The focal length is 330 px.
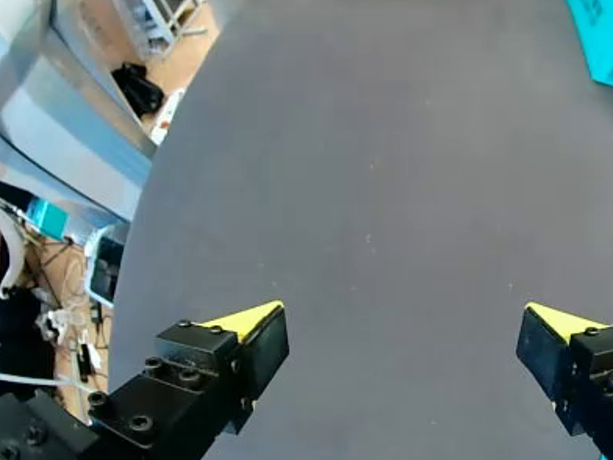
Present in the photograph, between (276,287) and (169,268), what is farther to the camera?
(169,268)

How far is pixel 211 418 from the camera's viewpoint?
0.07 meters

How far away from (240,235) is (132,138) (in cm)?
54.2

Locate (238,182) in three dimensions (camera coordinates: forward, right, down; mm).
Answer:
(411, -88, -57)

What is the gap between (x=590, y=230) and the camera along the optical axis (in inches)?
10.76

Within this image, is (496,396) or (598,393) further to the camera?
(496,396)

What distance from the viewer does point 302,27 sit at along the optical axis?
47.3 cm

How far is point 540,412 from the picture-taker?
0.24 m

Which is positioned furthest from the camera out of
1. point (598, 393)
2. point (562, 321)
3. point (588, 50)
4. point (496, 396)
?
point (588, 50)

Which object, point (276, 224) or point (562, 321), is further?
point (276, 224)

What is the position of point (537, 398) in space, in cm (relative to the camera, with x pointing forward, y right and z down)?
(25.0, 22.0, 18.9)

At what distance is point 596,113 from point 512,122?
146 mm

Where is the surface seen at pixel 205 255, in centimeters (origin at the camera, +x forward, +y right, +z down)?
(39.6, -12.6, 3.3)

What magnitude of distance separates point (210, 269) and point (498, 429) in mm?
364

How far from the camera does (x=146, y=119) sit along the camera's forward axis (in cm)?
160.4

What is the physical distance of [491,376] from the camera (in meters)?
0.27

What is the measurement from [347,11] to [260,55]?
0.16 metres

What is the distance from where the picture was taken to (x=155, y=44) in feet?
5.85

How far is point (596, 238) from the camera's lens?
10.56 inches

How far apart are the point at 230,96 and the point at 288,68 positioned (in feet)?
0.32

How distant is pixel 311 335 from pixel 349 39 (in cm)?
41.1

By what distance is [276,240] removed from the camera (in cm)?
37.6

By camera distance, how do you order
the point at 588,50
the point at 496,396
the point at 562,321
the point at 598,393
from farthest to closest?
the point at 588,50, the point at 496,396, the point at 562,321, the point at 598,393
